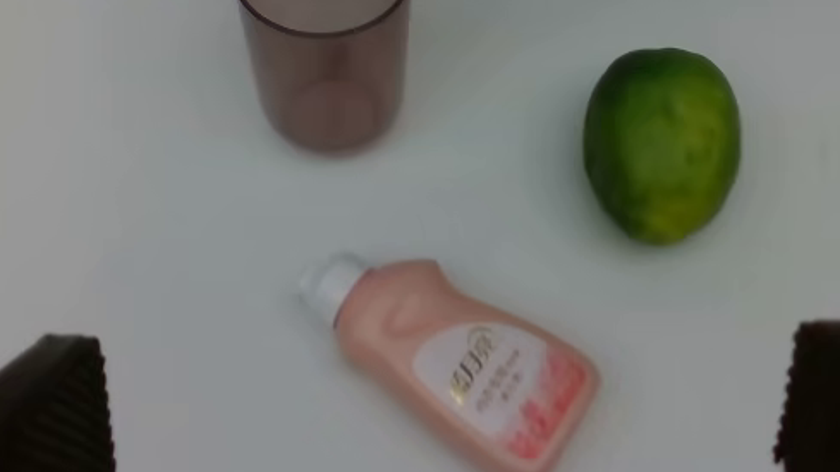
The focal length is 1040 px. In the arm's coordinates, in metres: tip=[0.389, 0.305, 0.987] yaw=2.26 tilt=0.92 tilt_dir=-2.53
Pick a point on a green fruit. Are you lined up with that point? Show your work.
Green fruit: pixel (662, 143)
Spot straight below the gripper: below the image
Gap right in the image ≈ 0.117 m
Gap up in the image ≈ 0.152 m
Image right, in the arm's axes = (cos(yaw), sin(yaw)) = (cos(2.26), sin(2.26)) = (-0.636, 0.772)
Image up, in the arm's axes = (-sin(yaw), cos(yaw)) = (-0.772, -0.636)
Move = gap right · image right + gap up · image up = 0.117 · (-0.636, 0.772) + 0.152 · (-0.772, -0.636) = (-0.192, -0.006) m
New position = tip + move = (0.389, 0.305) + (-0.192, -0.006) = (0.197, 0.299) m
Length of the move = √((-0.192)² + (-0.006)²) = 0.192 m
Lined up (within 0.02 m)? 0.192 ≥ 0.02, so no
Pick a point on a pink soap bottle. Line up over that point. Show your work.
Pink soap bottle: pixel (452, 364)
Spot straight below the gripper: below the image
Gap right in the image ≈ 0.035 m
Gap up in the image ≈ 0.071 m
Image right, in the arm's axes = (cos(yaw), sin(yaw)) = (cos(2.26), sin(2.26)) = (-0.636, 0.772)
Image up, in the arm's axes = (-sin(yaw), cos(yaw)) = (-0.772, -0.636)
Move = gap right · image right + gap up · image up = 0.035 · (-0.636, 0.772) + 0.071 · (-0.772, -0.636) = (-0.077, -0.018) m
New position = tip + move = (0.389, 0.305) + (-0.077, -0.018) = (0.312, 0.287) m
Length of the move = √((-0.077)² + (-0.018)²) = 0.079 m
Already lined up (within 0.02 m)? 0.079 ≥ 0.02, so no
